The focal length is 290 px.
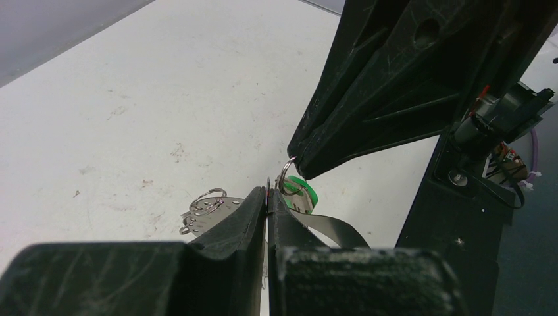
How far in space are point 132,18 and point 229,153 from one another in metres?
0.439

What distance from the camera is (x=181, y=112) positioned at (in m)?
0.497

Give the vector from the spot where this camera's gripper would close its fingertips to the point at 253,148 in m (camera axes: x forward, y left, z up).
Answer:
(0.316, 0.034, 0.038)

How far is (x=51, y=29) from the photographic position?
56.1 centimetres

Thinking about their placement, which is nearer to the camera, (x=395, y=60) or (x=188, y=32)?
(x=395, y=60)

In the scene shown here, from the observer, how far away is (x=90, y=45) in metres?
0.579

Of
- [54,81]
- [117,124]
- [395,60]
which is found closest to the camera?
[395,60]

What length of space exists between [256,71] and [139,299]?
0.570 metres

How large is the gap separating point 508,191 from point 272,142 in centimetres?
38.6

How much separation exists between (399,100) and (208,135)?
15.28 inches

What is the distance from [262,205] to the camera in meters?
0.124

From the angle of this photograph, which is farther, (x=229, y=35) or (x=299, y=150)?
(x=229, y=35)

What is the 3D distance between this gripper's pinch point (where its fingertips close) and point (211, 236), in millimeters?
67

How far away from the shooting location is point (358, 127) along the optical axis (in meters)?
0.126

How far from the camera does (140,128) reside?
473mm

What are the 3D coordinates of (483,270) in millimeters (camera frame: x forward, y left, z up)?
(380, -278, -147)

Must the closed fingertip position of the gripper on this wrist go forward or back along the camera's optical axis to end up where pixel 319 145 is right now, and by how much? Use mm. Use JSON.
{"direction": "back", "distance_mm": 19}

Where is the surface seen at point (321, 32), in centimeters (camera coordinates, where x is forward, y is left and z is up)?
(64.9, -10.1, 29.5)

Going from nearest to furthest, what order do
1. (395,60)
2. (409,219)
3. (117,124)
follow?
(395,60) < (409,219) < (117,124)

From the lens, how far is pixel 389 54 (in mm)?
106

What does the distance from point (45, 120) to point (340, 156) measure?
21.15 inches

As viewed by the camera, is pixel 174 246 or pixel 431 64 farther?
pixel 431 64

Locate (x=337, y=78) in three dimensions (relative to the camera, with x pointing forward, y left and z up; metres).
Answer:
(0.125, -0.026, 0.037)

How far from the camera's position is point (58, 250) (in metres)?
0.033

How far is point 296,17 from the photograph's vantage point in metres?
0.676

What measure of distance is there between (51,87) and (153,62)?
0.183 metres

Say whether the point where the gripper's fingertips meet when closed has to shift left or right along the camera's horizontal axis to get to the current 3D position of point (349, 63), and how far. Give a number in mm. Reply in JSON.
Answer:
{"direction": "right", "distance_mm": 36}
